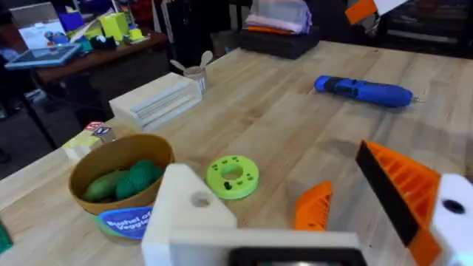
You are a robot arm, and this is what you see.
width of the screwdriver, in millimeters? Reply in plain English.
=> The breadth of the screwdriver is about 44 millimeters.
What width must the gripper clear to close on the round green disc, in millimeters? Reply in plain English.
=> The real-world width of the round green disc is close to 85 millimeters.
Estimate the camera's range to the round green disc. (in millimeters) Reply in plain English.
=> The round green disc has a depth from the camera of 461 millimeters.
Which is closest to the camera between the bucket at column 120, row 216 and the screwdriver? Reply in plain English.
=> Comparing the bucket at column 120, row 216 and the screwdriver, the smaller distance from the camera belongs to the bucket.
